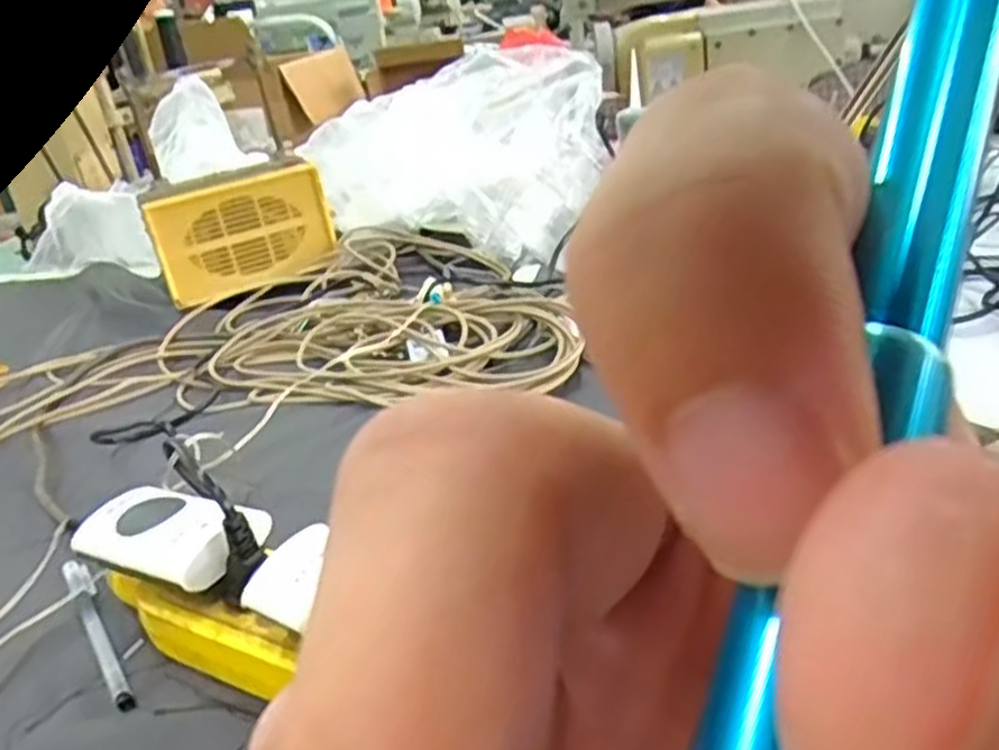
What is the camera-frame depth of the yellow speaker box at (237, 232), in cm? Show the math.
Opposite edges: (156, 255), (328, 201)
Physical size across the view ≈ 18.9 cm
Size in the image = √((328 − 156)² + (255 − 201)²) = 180 px
Focal length ≈ 860 px
Depth = focal length × physical size / size in the image = 860 × 18.9 / 180 = 90.3 cm
